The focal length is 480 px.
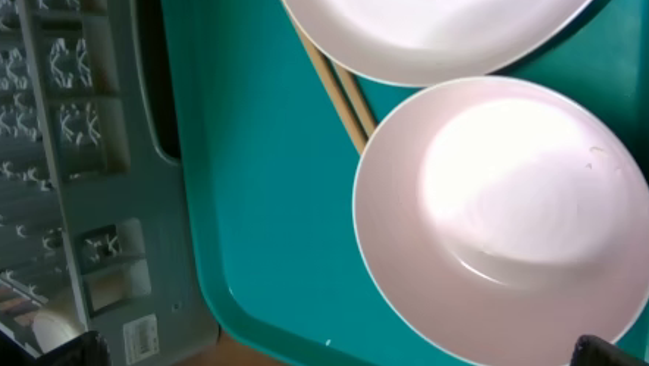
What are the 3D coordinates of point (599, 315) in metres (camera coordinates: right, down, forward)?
(0.110, 0.053, 0.185)

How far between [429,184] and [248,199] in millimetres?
149

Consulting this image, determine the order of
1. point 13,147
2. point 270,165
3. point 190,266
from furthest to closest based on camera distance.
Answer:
point 13,147 → point 190,266 → point 270,165

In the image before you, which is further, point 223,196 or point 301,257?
point 223,196

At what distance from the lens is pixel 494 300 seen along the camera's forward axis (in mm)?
223

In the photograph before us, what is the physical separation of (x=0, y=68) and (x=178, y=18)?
316mm

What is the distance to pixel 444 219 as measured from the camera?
0.239 metres

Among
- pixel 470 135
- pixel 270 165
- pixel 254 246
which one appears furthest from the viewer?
pixel 254 246

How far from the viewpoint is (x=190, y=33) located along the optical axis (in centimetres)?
33.8

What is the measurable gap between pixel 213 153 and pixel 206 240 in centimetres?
6.9

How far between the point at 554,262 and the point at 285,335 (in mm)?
201

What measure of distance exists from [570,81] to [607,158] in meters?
0.035

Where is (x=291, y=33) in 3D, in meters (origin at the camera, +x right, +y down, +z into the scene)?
(-0.019, -0.089, 0.284)

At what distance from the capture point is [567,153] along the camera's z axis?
0.645ft

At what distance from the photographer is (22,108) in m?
0.501

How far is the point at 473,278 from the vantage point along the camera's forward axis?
23.3 centimetres

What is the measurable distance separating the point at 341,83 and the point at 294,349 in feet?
0.615

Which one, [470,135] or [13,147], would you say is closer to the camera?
[470,135]

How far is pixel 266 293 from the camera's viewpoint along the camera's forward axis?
0.351 meters

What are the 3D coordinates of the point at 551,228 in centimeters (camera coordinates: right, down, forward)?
(10.1, 2.0, 20.9)

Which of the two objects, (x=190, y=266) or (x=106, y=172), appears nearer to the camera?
(x=106, y=172)

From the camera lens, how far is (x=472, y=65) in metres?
0.205

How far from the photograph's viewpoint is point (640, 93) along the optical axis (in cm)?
17.8
